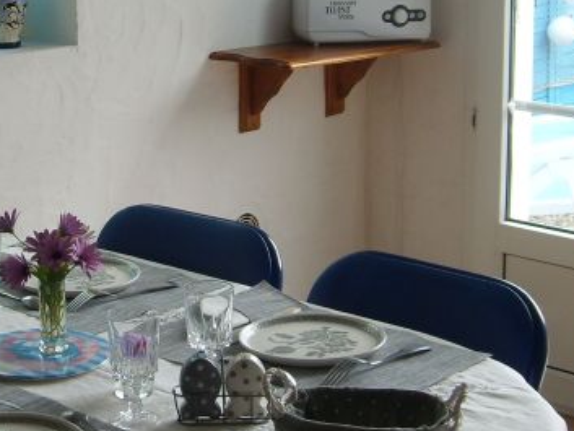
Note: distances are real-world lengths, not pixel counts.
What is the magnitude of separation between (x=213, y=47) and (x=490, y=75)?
75 centimetres

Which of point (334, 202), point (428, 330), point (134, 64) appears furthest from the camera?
point (334, 202)

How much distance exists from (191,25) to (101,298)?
132cm

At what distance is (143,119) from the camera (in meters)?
3.54

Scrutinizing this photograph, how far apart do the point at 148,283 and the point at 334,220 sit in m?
1.67

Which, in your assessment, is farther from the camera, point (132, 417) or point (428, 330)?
point (428, 330)

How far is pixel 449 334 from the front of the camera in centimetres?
246

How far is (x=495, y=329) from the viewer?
239 centimetres

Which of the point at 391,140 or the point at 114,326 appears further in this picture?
the point at 391,140

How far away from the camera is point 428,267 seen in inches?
98.6

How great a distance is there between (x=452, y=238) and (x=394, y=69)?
1.65 feet

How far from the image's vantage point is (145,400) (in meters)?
2.02

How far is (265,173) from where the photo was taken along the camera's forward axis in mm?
3899

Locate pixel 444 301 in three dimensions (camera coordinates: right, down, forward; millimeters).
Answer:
(265, 144, 2468)

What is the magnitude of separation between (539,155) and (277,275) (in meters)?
1.37

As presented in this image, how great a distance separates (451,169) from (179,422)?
2.20 metres

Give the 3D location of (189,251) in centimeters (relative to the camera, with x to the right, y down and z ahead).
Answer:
(-19, 7, 284)

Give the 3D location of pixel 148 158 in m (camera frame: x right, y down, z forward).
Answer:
(-0.35, -0.14, 3.58)

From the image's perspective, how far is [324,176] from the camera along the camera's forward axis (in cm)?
408

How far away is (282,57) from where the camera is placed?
3.60 metres

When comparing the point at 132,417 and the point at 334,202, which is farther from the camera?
the point at 334,202

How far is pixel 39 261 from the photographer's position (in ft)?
6.87

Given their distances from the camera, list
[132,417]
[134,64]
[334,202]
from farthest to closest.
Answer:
[334,202], [134,64], [132,417]
